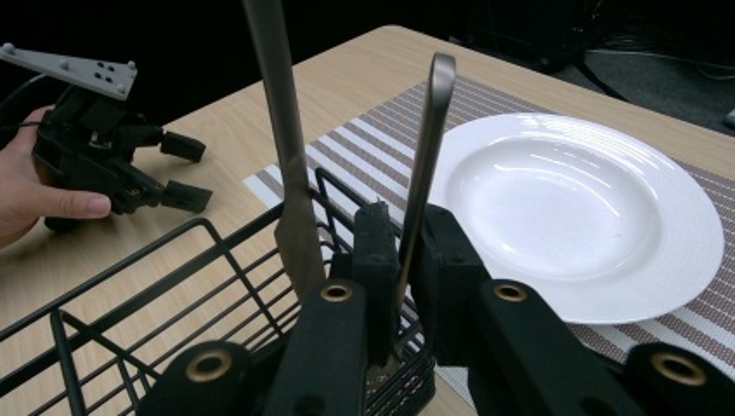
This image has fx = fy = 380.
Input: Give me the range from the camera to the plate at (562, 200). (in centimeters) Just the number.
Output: 31.1
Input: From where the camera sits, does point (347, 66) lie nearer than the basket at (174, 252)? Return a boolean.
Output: false
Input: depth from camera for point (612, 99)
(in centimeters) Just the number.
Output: 41.9
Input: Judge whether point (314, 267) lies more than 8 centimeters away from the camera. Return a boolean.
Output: true
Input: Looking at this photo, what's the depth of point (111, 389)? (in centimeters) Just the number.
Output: 24.8
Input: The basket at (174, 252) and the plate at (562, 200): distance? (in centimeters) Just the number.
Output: 33.2
